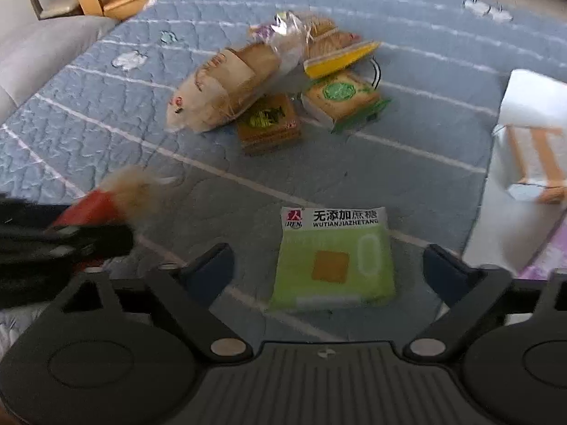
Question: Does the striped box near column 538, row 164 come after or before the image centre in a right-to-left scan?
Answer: before

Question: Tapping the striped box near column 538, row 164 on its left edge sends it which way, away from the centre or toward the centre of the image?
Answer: away from the centre

